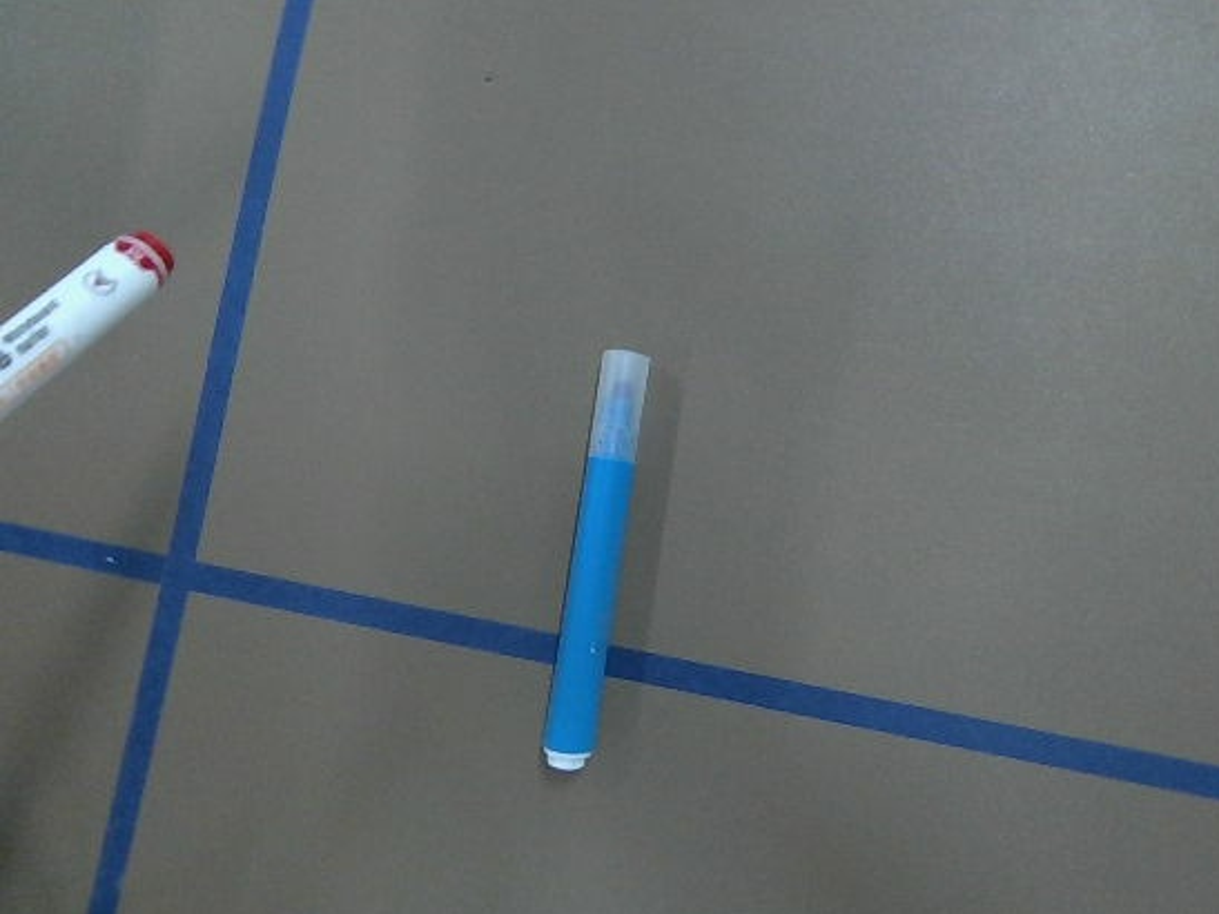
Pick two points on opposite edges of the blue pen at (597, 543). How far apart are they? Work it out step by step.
True size ≈ 13.3 cm
Opposite edges: (565, 770), (625, 351)
Size in the image = √((625 − 565)² + (770 − 351)²) = 423 px
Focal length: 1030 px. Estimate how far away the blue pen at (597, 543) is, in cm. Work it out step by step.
Depth = focal length × true size ÷ size in the image = 1030 × 13.3 ÷ 423 = 32.4 cm
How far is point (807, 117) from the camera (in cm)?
34.7
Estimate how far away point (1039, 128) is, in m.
0.340
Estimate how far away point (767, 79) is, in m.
0.350
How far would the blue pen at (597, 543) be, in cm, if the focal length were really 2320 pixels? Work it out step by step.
Depth = focal length × true size ÷ size in the image = 2320 × 13.3 ÷ 423 = 72.9 cm
